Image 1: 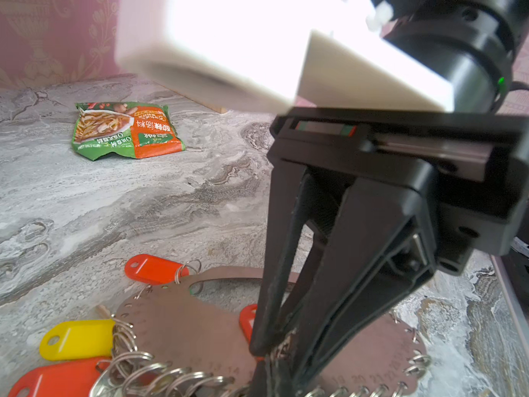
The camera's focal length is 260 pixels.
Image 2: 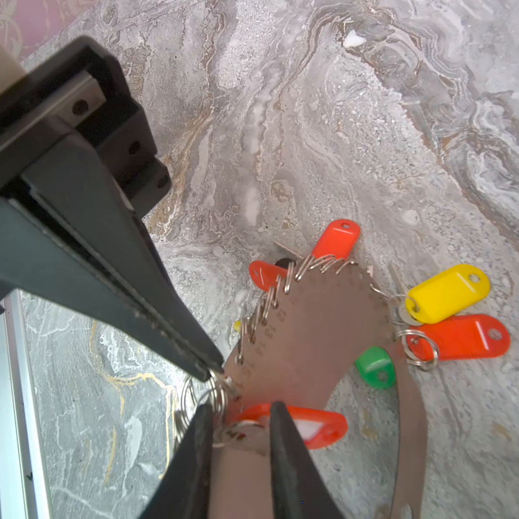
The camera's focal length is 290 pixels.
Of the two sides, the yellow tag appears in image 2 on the right.
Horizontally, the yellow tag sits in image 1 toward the left.
